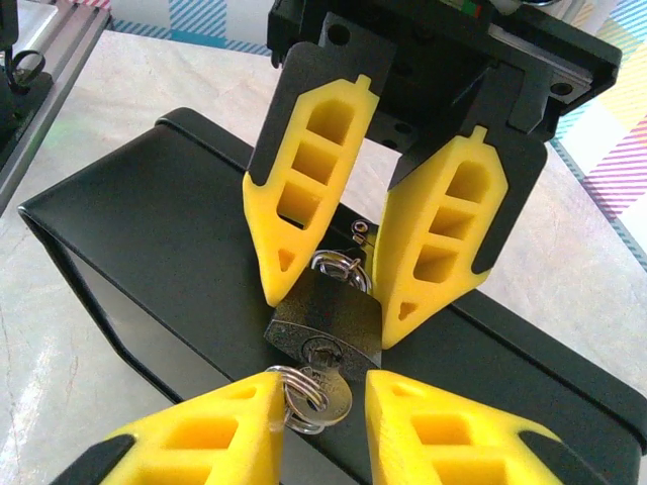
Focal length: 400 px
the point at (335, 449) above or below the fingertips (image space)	Below.
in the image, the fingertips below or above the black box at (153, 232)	Below.
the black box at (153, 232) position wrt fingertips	Left 6.4 cm / up 1.0 cm / forward 6.8 cm.
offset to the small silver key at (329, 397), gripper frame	Right 0.1 cm / down 0.7 cm / forward 0.5 cm.
